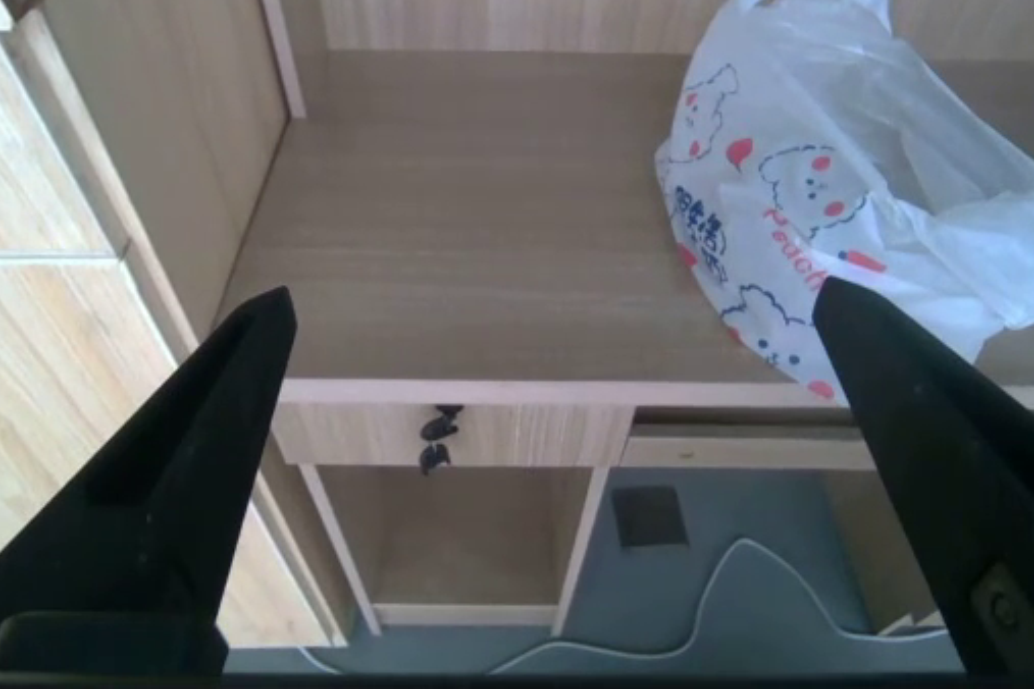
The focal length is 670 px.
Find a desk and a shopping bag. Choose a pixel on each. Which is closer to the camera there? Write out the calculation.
Desk: pixel (447, 241), depth ~ 54.1 cm
Shopping bag: pixel (859, 180), depth ~ 38.2 cm
Comparison: 38.2 < 54.1
Answer: shopping bag
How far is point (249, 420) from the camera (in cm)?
11.0
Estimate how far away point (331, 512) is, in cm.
67.9
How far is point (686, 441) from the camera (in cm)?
53.6
